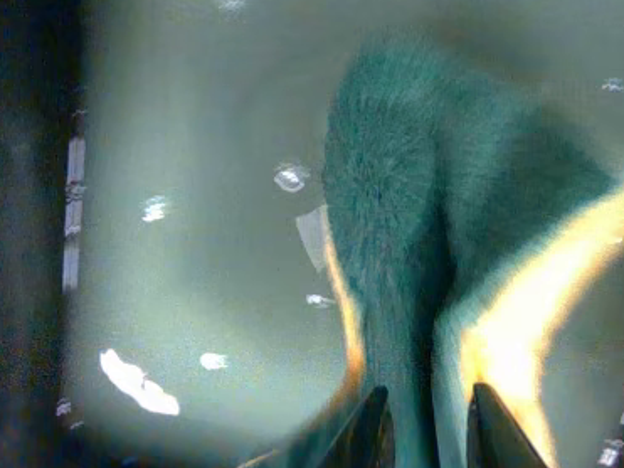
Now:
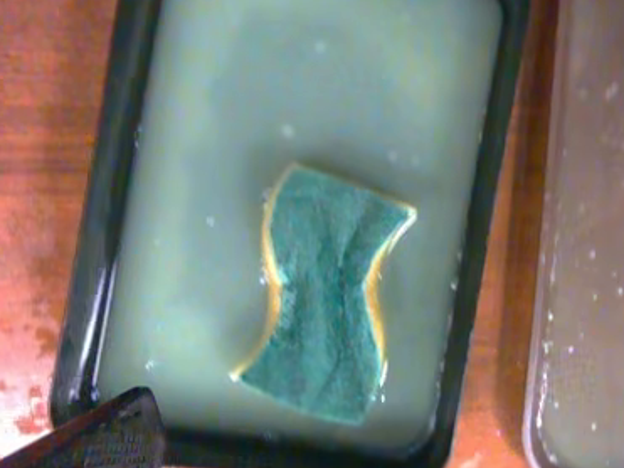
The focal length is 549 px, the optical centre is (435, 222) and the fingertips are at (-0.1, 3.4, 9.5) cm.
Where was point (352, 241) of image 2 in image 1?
[475, 223]
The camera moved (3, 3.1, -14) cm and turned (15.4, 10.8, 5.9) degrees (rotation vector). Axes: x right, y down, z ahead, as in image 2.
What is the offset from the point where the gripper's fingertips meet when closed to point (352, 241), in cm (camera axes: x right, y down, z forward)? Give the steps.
Match in image 1: (475, 223)
Lens distortion: small
With the camera's turn undone = (475, 223) rotated by (-15.4, -10.8, -5.9) degrees = (378, 376)
Parallax in y = 376 − 241 = 135 px
Pixels from centre = 376 − 222 = 154 px
Depth = (focal length × move down − pixels from centre × move ahead) ÷ parallax = (549 × 3.1 − 154 × (-14)) ÷ 135 = (1701.9 − (-2156)) ÷ 135 = 3857.9 ÷ 135 = 28.6 cm
Right of the camera = (x − centre x) × depth ÷ focal length = (352 − 435) × 28.6 ÷ 549 = -4.3 cm
Down from the camera = (y − centre y) × depth ÷ focal length = (241 − 222) × 28.6 ÷ 549 = 1.0 cm
From the fingertips = (right, down, depth) − fingertips = (-4.3, 1.0, 28.6) − (-0.1, 3.4, 9.5) = (-4.2, -2.4, 19.1) cm
Would closing now pinch that exact spot? no
